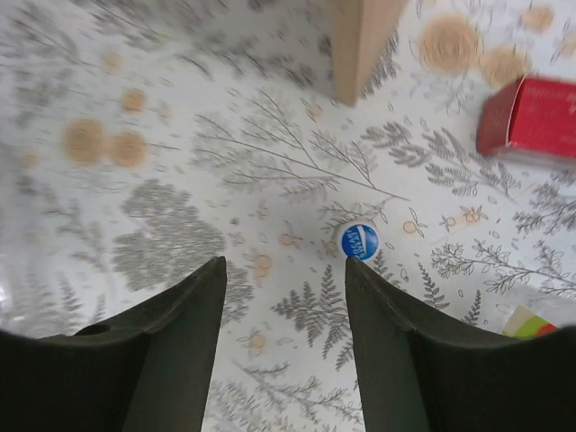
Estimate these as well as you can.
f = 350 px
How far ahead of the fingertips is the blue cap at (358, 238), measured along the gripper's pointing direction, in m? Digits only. 0.062
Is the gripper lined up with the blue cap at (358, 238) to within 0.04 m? no
